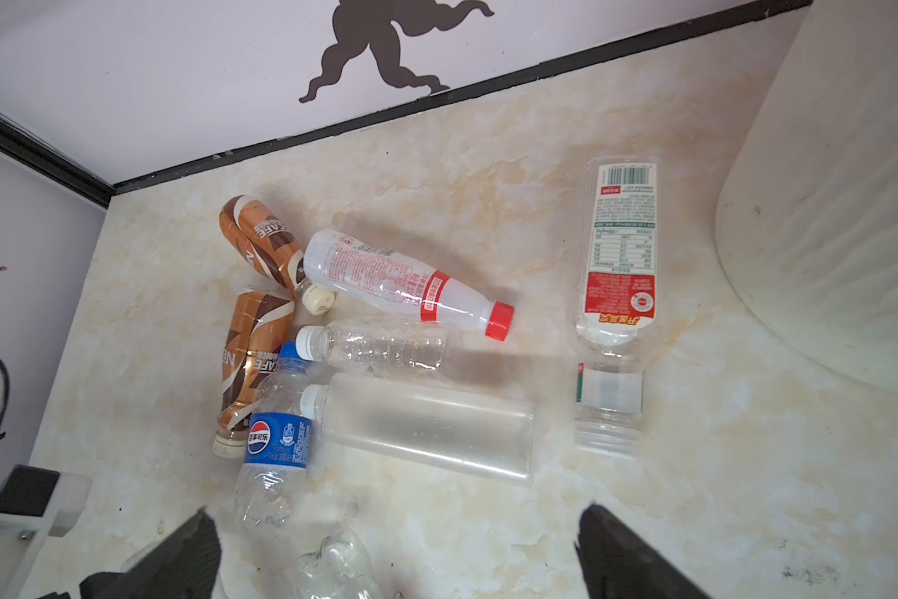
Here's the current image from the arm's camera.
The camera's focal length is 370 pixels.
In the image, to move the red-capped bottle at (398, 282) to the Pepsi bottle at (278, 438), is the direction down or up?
down
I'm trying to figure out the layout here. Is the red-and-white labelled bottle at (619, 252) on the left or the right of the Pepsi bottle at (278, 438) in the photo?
right
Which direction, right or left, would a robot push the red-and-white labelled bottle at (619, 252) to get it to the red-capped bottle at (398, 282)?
left
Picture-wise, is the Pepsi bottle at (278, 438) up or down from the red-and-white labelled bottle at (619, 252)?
down
